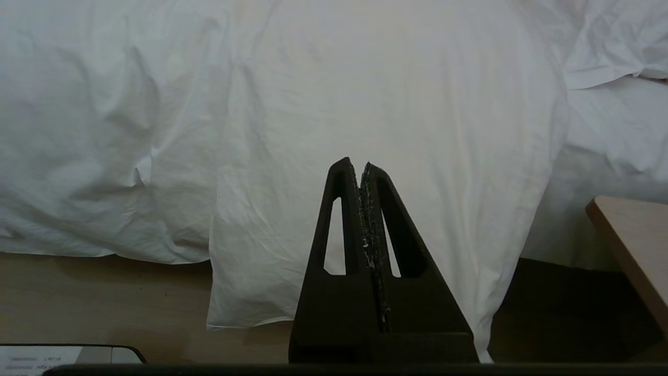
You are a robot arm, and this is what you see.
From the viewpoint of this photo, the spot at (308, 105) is 356 millimetres away.
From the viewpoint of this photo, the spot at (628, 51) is 454 millimetres away.
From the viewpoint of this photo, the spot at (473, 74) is 369 millimetres away.
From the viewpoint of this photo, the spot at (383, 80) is 355 millimetres away.
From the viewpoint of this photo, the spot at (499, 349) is 804 millimetres away.
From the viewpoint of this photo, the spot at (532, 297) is 892 millimetres away.
